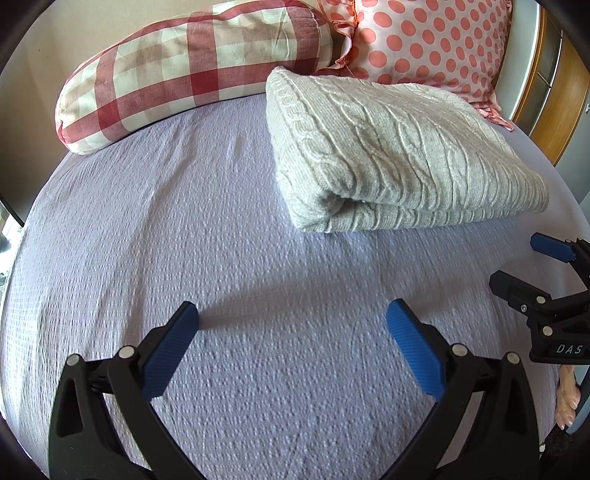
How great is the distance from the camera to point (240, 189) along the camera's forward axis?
160 millimetres

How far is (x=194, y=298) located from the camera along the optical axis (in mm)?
119

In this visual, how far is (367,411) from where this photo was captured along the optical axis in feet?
0.286

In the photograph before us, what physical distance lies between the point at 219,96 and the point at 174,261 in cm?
22.2

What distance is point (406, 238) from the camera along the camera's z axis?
0.141 m

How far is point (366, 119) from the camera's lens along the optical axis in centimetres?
10.7

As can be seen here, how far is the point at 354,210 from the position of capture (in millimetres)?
126

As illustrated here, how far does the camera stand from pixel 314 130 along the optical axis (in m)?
0.106

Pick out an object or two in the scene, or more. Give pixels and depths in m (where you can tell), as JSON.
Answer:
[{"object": "wooden cabinet", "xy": [553, 107]}, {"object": "pink polka-dot pillow", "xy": [431, 41]}, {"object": "red-and-white checked pillow", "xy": [192, 70], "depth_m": 0.185}, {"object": "cream cable-knit sweater", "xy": [398, 151]}, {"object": "lilac bed sheet", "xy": [184, 229], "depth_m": 0.142}]

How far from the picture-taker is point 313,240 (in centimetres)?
14.0

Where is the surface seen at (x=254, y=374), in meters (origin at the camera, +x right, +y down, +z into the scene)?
(-0.020, 0.066, 0.099)

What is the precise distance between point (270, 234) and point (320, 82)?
0.115m

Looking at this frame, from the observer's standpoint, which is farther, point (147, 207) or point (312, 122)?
point (147, 207)

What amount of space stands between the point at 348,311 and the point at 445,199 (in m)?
0.086

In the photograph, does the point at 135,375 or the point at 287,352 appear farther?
the point at 287,352

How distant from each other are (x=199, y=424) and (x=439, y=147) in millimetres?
204

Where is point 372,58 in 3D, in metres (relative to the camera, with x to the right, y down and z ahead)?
(0.112, -0.264, 0.233)
